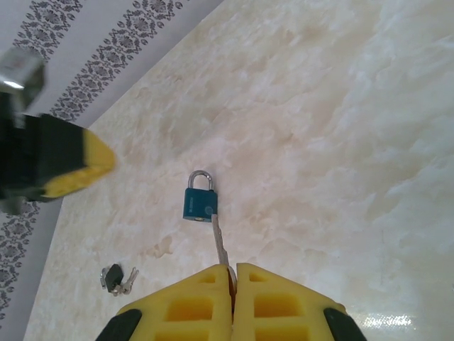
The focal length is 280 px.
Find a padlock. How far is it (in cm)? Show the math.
Location: (201, 202)
Edges: (185, 194), (217, 197)
Size in the image = sqrt((217 - 185)**2 + (197 - 194)**2) = 32 px
Real size ~ 3.8 cm
Distance = focal length * real size / size in the image = 280 * 3.8 / 32 = 33.2 cm
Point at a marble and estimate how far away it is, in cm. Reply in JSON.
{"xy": [313, 106], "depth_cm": 28.2}
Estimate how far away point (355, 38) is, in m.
0.273
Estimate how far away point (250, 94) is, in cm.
35.8
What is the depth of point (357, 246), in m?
0.208
